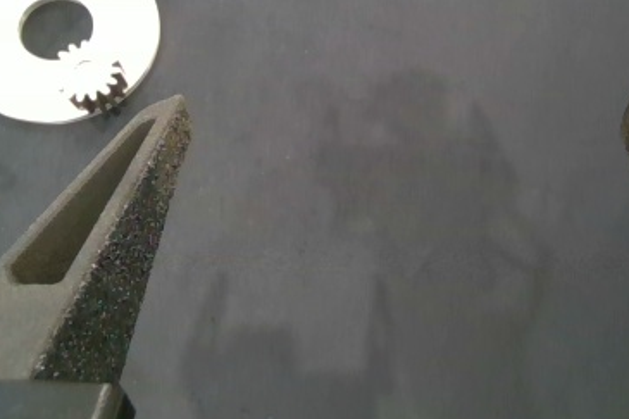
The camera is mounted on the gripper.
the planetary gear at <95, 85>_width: 36 mm.
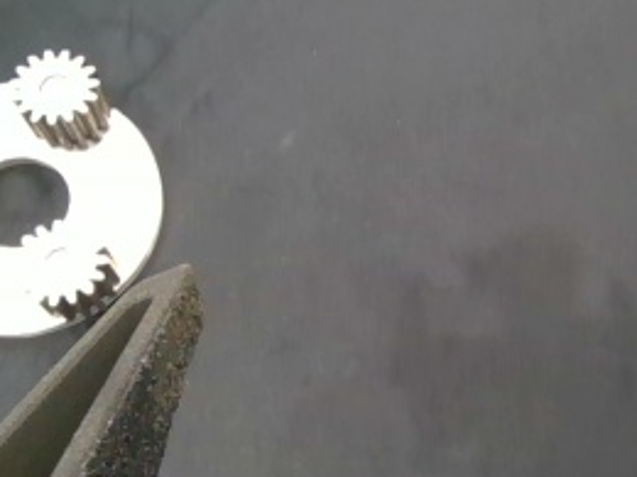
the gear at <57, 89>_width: 42 mm.
